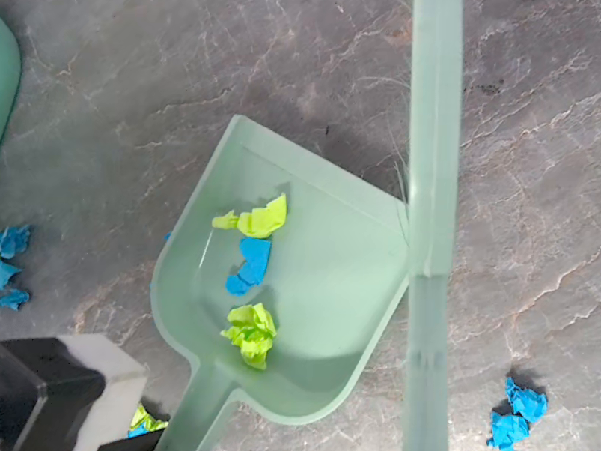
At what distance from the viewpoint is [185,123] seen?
392 mm

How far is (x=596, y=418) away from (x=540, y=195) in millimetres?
123

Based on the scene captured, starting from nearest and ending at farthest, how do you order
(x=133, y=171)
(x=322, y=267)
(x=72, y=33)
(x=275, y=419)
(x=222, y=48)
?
(x=275, y=419) → (x=322, y=267) → (x=222, y=48) → (x=133, y=171) → (x=72, y=33)

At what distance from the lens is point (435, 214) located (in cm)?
10.0

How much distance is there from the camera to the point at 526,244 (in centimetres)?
27.5

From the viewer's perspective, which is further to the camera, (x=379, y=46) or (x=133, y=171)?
(x=133, y=171)

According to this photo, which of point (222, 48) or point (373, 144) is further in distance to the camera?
point (222, 48)

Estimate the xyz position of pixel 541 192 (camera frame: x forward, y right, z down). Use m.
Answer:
(0.271, 0.141, -0.018)

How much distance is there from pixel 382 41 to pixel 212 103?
13.1 cm

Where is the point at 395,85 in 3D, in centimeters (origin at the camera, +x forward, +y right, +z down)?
(31.5, 6.2, -8.4)

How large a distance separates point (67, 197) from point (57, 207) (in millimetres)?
13

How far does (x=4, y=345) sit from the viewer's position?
7.43 inches

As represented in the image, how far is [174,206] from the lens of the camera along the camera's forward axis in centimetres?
39.7

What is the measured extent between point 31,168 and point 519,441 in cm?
41.7

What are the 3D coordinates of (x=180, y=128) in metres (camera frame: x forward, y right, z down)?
(0.394, -0.081, -0.067)

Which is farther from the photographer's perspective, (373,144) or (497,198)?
(373,144)

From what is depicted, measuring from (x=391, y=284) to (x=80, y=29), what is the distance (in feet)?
1.042

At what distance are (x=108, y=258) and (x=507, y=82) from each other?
0.316 m

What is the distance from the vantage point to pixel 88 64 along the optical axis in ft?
1.429

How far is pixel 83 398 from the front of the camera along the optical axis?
0.190m

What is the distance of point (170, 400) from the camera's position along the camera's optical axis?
399 mm

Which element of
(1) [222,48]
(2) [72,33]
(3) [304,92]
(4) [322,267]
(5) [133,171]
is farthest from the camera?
(2) [72,33]

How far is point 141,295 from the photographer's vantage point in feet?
1.348
